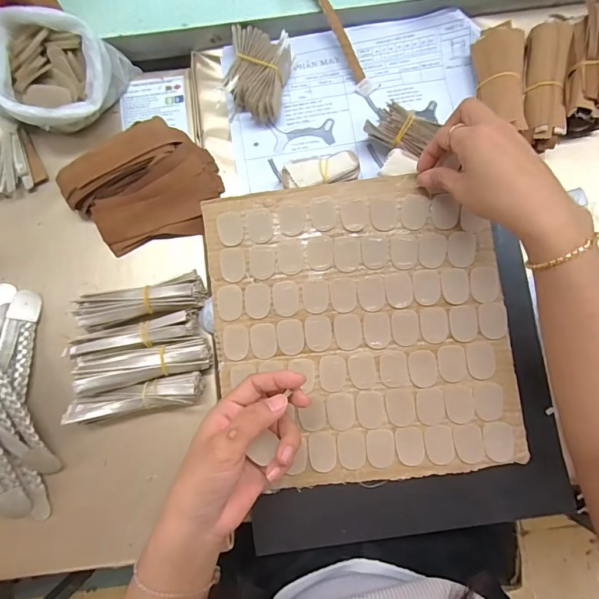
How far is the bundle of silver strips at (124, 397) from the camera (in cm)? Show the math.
Edges: (65, 412), (205, 386)
Real span ≈ 14.0 cm
Span in pixels = √((205 - 65)² + (412 - 386)²) = 142 px
Focal length ≈ 390 px
Depth = focal length · real span / span in pixels = 390 · 14.0 / 142 = 38.5 cm
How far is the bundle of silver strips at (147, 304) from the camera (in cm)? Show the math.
Edges: (74, 316), (205, 287)
Real span ≈ 13.8 cm
Span in pixels = √((205 - 74)² + (316 - 287)²) = 134 px
Depth = focal length · real span / span in pixels = 390 · 13.8 / 134 = 40.2 cm
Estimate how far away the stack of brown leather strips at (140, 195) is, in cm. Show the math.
Edges: (86, 218), (205, 149)
Real span ≈ 14.7 cm
Span in pixels = √((205 - 86)² + (218 - 149)²) = 138 px
Depth = focal length · real span / span in pixels = 390 · 14.7 / 138 = 41.5 cm
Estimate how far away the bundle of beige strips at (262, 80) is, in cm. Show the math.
Edges: (257, 28), (258, 122)
Real span ≈ 10.5 cm
Span in pixels = √((258 - 257)² + (122 - 28)²) = 94 px
Depth = focal length · real span / span in pixels = 390 · 10.5 / 94 = 43.6 cm
